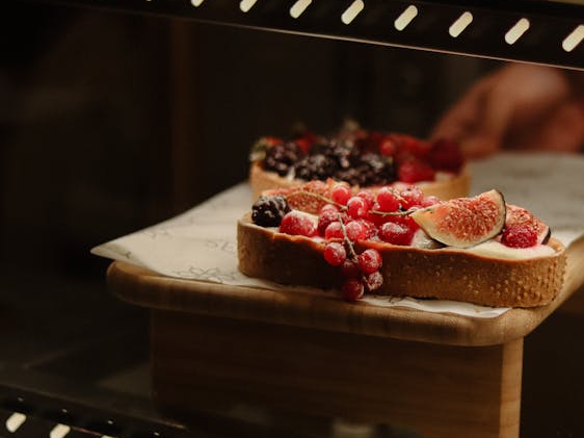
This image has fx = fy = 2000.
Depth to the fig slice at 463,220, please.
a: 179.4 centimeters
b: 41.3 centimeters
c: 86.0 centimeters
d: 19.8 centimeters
c: 86.0 centimeters
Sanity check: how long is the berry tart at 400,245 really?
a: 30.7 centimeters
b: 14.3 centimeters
b: 14.3 centimeters
